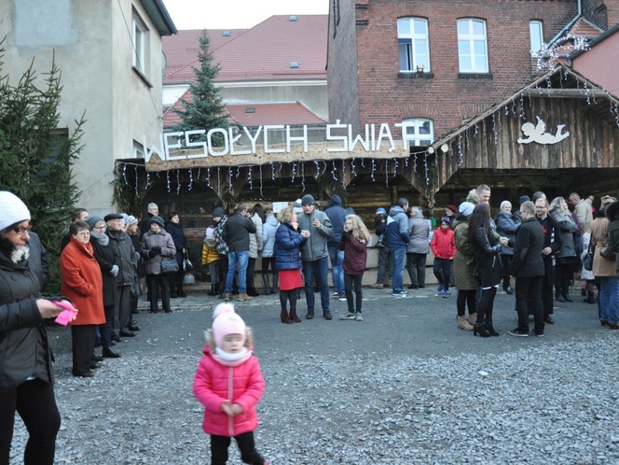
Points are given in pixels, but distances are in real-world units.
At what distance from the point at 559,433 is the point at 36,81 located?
42.9 ft

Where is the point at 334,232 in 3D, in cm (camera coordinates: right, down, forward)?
(51, -1, 1205)

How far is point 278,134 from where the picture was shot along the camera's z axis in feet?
102

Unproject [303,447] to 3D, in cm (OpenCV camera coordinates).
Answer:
(-5, 170, 460)

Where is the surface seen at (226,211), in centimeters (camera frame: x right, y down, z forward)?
(-212, -53, 1483)

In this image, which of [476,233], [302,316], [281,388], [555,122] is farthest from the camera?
[555,122]

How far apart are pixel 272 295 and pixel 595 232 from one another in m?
6.88

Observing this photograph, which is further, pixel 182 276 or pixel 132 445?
pixel 182 276

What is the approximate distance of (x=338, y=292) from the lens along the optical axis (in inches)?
479

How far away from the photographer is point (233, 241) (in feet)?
39.5

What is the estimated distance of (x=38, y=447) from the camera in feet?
11.1

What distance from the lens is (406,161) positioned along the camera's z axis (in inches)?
581

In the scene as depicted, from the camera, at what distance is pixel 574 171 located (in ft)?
57.4

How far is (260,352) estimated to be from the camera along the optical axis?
7723mm

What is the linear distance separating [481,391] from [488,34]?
732 inches

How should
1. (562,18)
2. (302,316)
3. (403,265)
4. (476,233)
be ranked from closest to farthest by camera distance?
(476,233) < (302,316) < (403,265) < (562,18)

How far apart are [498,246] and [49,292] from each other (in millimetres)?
7146

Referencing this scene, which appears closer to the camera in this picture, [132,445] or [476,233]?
[132,445]

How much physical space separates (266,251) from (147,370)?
6182mm

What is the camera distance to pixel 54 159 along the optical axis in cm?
1009

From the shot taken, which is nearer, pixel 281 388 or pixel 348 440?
pixel 348 440

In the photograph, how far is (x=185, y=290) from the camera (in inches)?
560

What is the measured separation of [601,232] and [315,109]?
29.9 m
